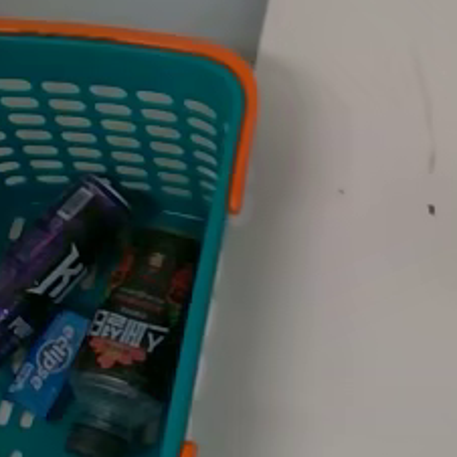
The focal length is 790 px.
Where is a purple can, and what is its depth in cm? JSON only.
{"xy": [45, 265], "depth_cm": 56.4}
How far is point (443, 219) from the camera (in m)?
0.49
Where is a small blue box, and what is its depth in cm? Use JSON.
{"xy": [45, 369], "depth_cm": 56.0}
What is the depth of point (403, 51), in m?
0.55
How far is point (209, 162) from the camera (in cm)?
57.9
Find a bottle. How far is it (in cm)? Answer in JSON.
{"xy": [126, 367], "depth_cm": 51.7}
